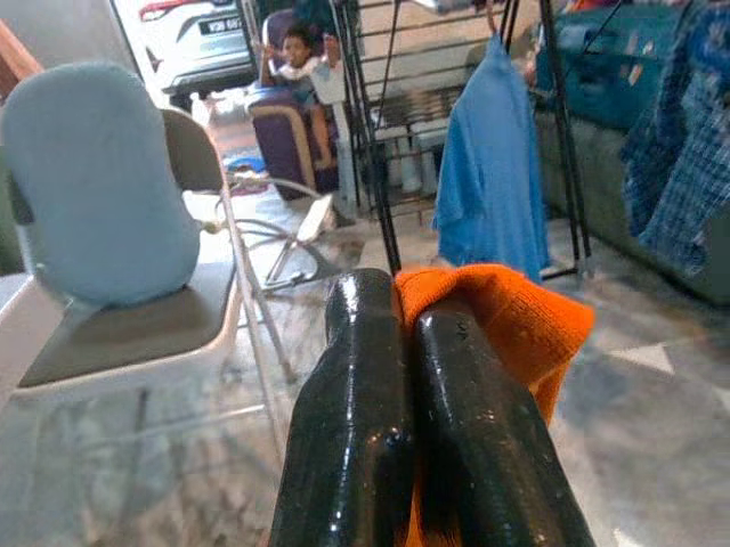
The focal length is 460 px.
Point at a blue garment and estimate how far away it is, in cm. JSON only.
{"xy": [491, 211], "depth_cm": 69.4}
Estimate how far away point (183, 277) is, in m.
0.91
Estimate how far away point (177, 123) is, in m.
0.90
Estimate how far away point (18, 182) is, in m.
0.84
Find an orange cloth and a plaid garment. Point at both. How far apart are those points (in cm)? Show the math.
Orange cloth: at (536, 327), depth ≈ 8.8 cm
Plaid garment: at (675, 154), depth ≈ 79.2 cm
Offset across the image ≈ 54.5 cm
Depth offset = 79.2 - 8.8 = 70.4 cm
Total distance = √(offset across the image² + depth offset²) = √(54.5² + 70.4²) = 89.0 cm
